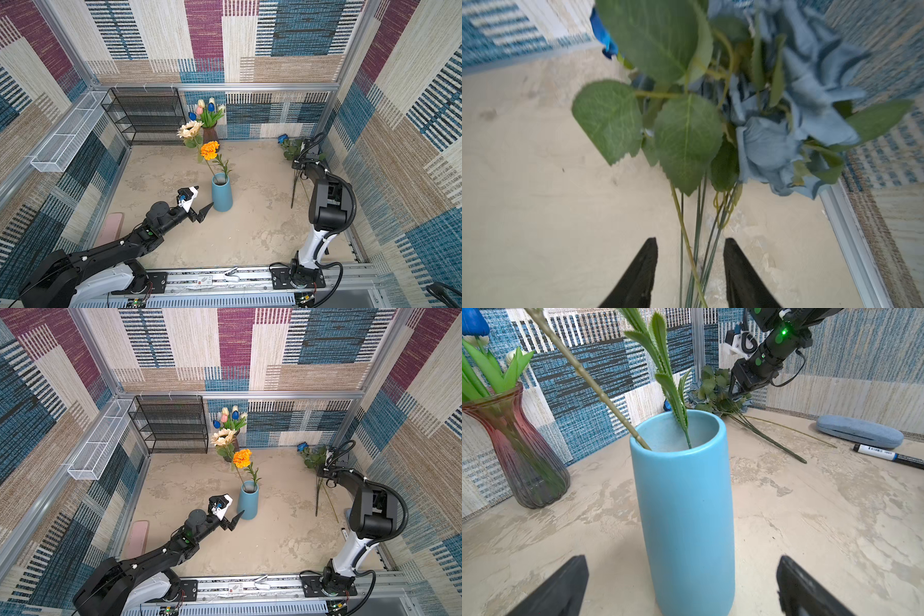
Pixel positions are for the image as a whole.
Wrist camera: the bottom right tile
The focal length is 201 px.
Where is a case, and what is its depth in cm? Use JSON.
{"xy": [859, 431], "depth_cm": 45.6}
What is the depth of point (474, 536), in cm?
37.5
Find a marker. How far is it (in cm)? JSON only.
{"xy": [904, 460], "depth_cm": 39.5}
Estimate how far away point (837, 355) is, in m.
0.528
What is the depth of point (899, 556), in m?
0.265
